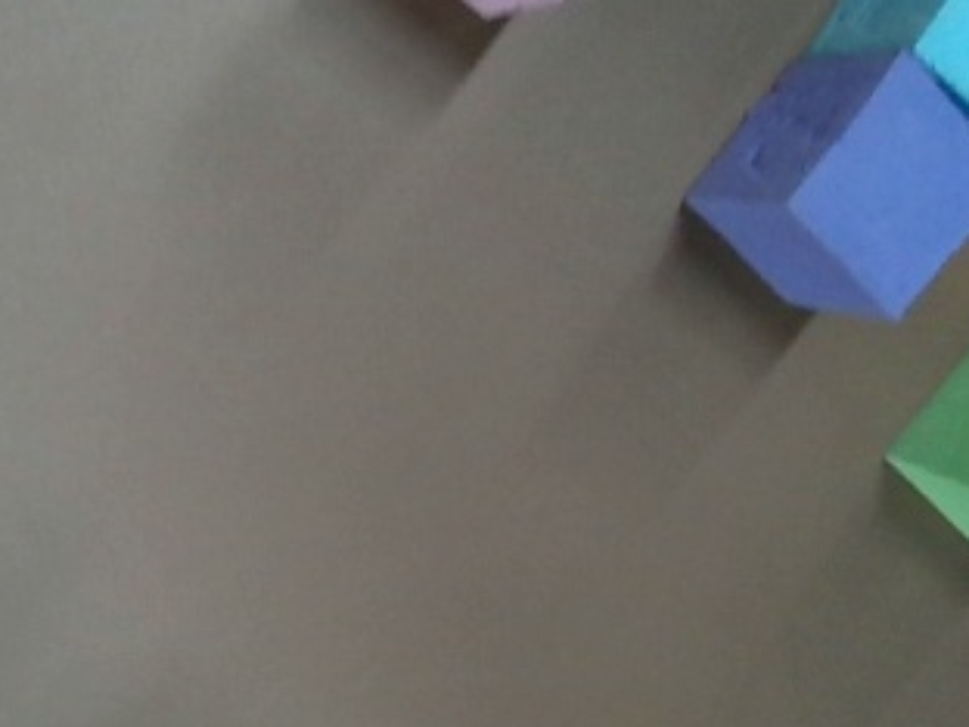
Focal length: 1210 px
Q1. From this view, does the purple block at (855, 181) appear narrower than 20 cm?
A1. yes

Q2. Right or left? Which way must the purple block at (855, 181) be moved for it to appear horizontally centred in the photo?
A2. left

